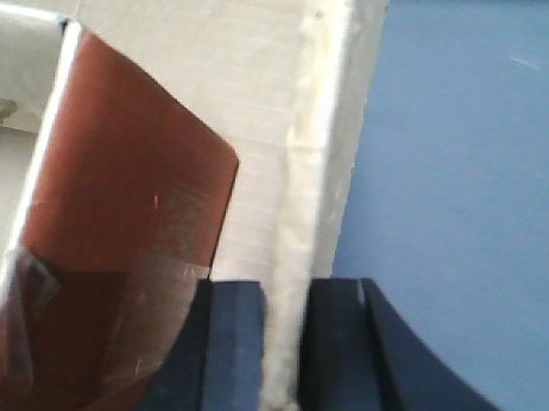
Question: Quick sanity check: the point at x=33, y=383 more than 20 cm out from the camera?
Answer: no

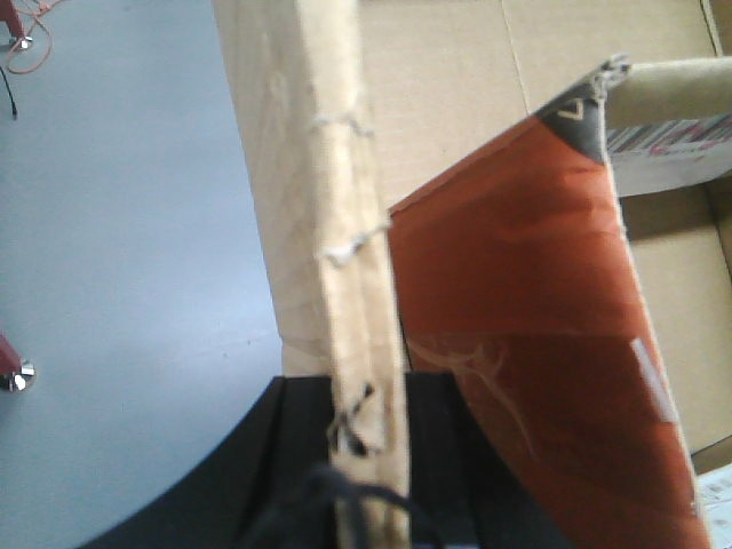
Question: Quick sanity check: the brown corrugated cardboard carton seen at x=446, y=102 more than 20 cm out from the camera?
Answer: yes

